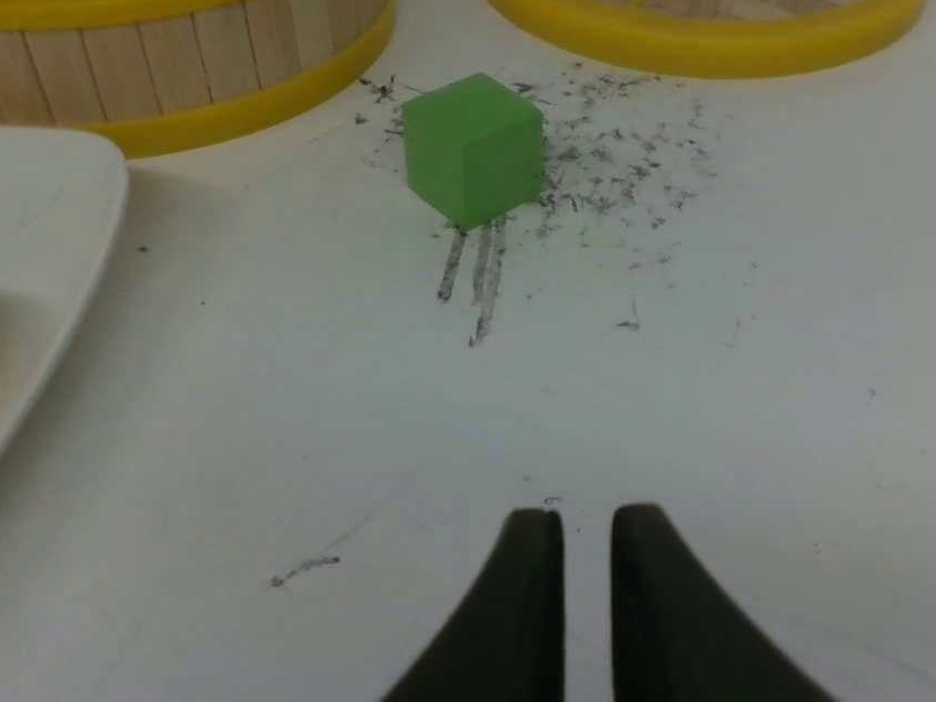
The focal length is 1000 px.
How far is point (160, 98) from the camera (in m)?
0.349
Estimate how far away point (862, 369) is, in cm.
29.3
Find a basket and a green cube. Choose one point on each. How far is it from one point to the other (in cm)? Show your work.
Basket: at (152, 28), depth ≈ 33.1 cm
Green cube: at (471, 121), depth ≈ 32.2 cm
Difference in the image plane ≈ 11.0 cm
Depth difference = 33.1 - 32.2 = 0.9 cm
Total distance = sqrt(difference in the image plane^2 + depth difference^2) = sqrt(11.0^2 + 0.9^2) = 11.0 cm
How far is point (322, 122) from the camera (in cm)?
38.2
